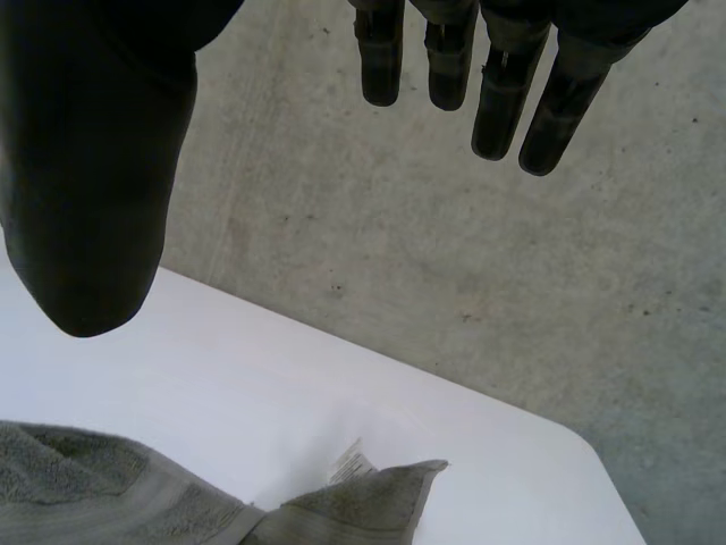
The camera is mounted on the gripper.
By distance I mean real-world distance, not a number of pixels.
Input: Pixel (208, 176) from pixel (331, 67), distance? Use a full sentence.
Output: The real-world distance between pixel (208, 176) and pixel (331, 67) is approximately 25.3 centimeters.
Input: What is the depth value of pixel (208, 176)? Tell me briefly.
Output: In camera coordinates, pixel (208, 176) has a depth of 70.2 centimeters.
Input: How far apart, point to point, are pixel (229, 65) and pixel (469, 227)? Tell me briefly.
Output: Between pixel (229, 65) and pixel (469, 227), the distance is 42.6 centimeters.
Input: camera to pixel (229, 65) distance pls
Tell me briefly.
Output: Pixel (229, 65) has a depth from the camera of 65.7 centimeters.
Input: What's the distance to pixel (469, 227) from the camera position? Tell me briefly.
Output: Pixel (469, 227) lies at roughly 65.0 centimeters from the camera.
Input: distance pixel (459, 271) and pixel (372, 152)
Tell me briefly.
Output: Pixel (459, 271) and pixel (372, 152) sit about 21.8 centimeters from each other.
